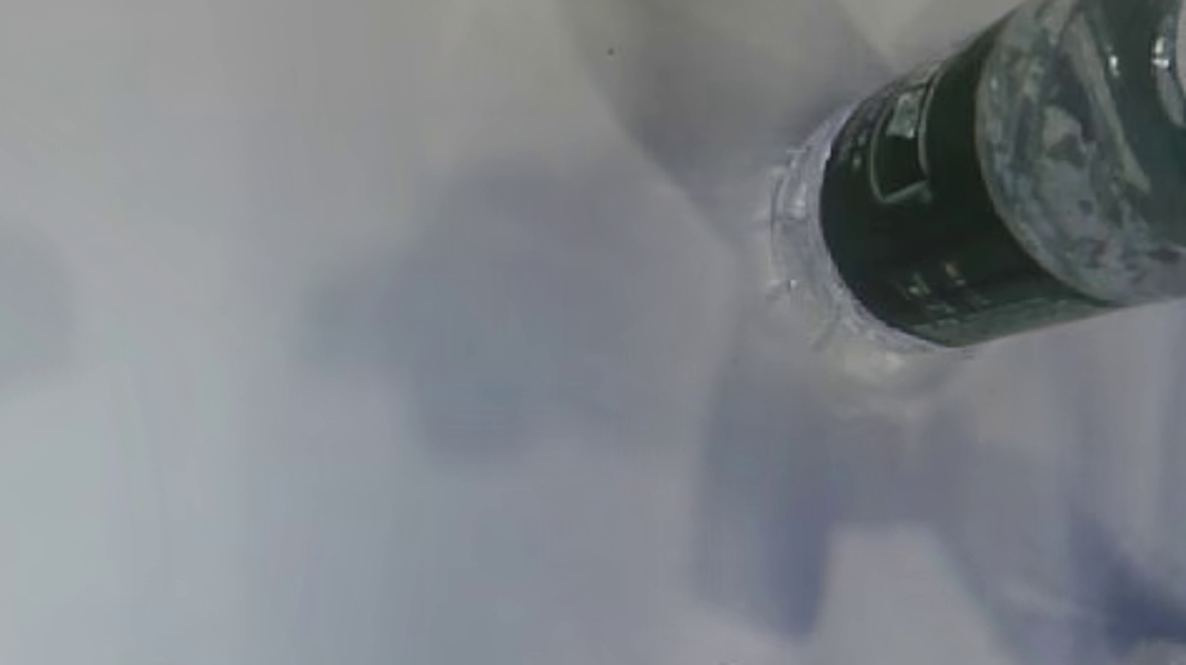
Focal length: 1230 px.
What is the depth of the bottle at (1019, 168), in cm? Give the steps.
Physical span ~ 5.0 cm
Opposite edges: (976, 36), (1068, 318)
Span in pixels = sqrt((1068 - 976)**2 + (318 - 36)**2) = 297 px
Distance = focal length * physical span / span in pixels = 1230 * 5.0 / 297 = 20.7 cm
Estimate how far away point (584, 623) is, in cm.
26.5
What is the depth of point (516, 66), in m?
0.266
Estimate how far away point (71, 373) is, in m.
0.247
